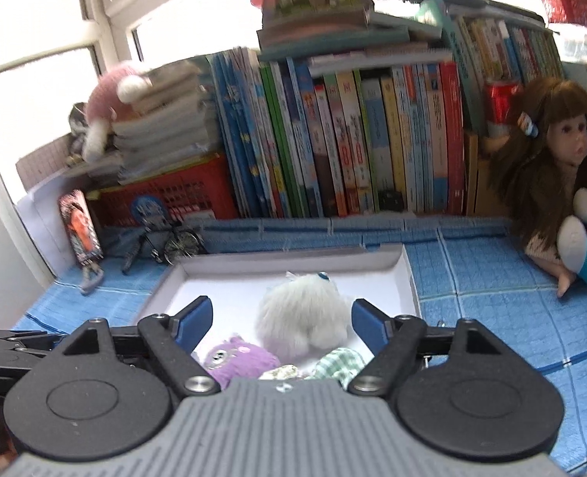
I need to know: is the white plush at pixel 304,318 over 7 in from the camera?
yes
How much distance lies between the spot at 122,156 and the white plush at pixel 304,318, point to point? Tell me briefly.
Straight-line distance, the spot at 122,156 to the white plush at pixel 304,318: 15.9 in.
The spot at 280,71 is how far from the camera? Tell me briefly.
The range from the camera to the spot at 280,71 is 14.2 in.
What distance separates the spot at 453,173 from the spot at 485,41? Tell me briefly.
Straight-line distance, the spot at 453,173 to the spot at 485,41: 8.8 in.
